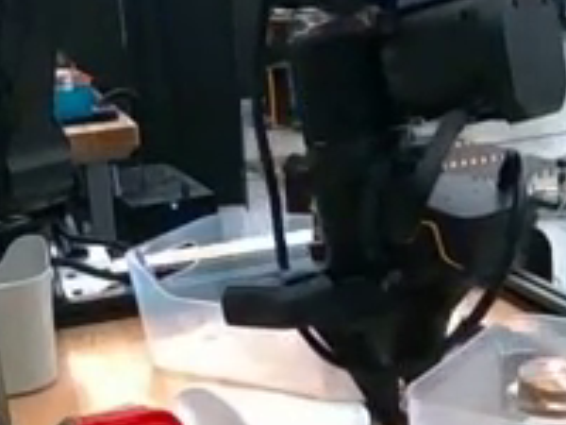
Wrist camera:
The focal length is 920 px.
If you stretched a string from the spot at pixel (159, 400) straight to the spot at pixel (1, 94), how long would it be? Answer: About 10.1 inches.
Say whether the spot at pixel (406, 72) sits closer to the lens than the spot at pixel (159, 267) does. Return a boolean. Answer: True
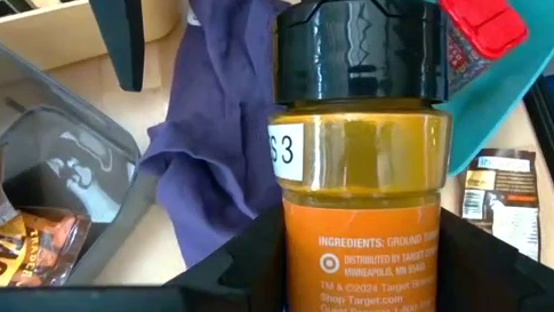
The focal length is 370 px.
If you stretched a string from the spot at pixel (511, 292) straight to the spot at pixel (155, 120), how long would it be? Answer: About 11.5 inches.
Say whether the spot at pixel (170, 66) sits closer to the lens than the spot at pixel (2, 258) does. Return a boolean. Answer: False
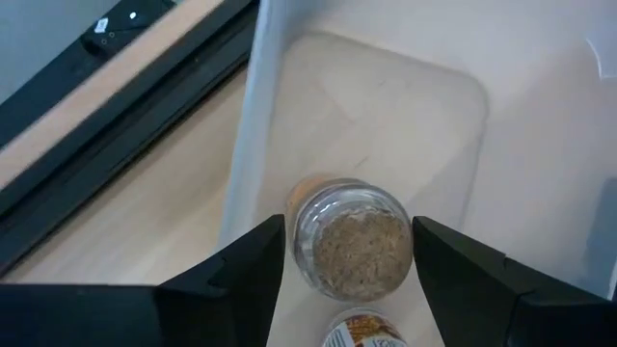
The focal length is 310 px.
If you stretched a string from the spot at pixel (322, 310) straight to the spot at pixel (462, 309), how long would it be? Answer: About 3.7 inches.
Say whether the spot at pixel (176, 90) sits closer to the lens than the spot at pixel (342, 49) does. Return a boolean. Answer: True
